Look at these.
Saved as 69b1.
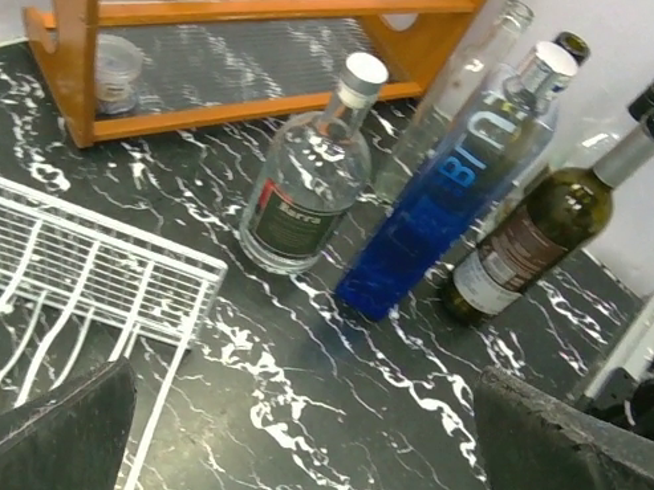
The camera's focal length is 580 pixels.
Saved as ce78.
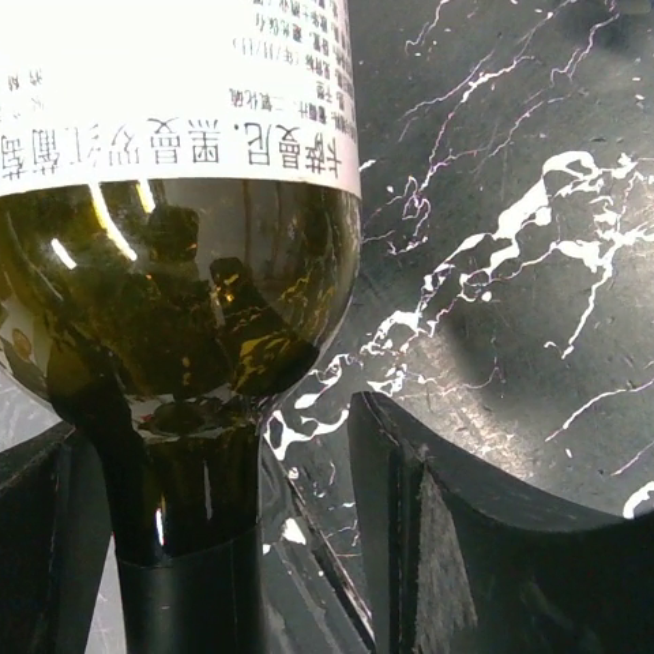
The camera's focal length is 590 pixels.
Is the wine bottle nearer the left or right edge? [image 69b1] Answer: Right.
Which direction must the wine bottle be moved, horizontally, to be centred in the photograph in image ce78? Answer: Right.
